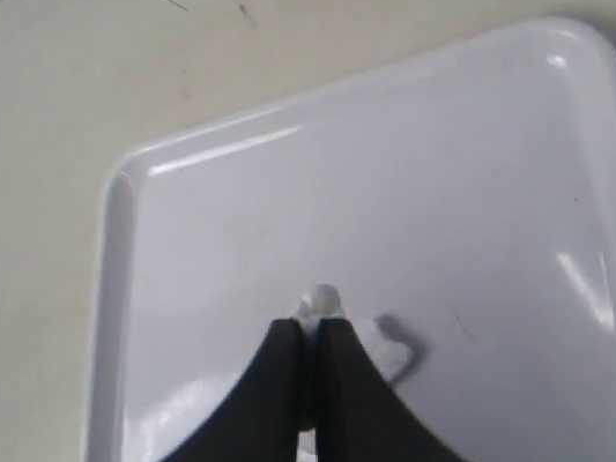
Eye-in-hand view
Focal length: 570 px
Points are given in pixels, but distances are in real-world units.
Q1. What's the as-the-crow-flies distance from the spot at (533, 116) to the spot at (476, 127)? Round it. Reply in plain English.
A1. roughly 2 centimeters

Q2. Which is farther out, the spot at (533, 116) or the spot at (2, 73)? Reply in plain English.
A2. I think the spot at (2, 73).

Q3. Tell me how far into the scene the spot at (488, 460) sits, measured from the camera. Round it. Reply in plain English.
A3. Looks like 20 centimeters.

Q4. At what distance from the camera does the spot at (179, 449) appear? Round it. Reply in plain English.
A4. That's 7 centimeters.

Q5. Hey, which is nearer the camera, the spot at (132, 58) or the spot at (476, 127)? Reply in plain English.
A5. The spot at (476, 127) is nearer the lens.

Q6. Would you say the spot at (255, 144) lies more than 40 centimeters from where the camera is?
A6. No.

